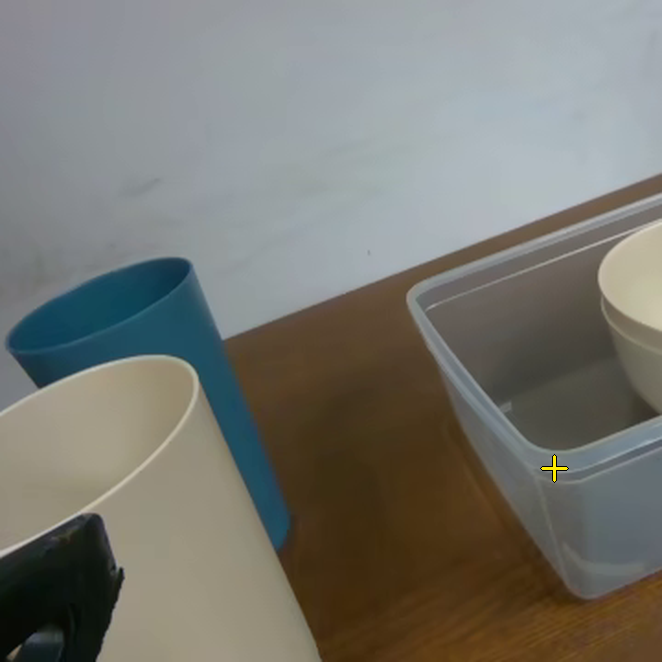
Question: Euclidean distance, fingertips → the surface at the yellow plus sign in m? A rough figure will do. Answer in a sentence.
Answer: Measured from the fingertips, the surface at the yellow plus sign is 0.15 m away.

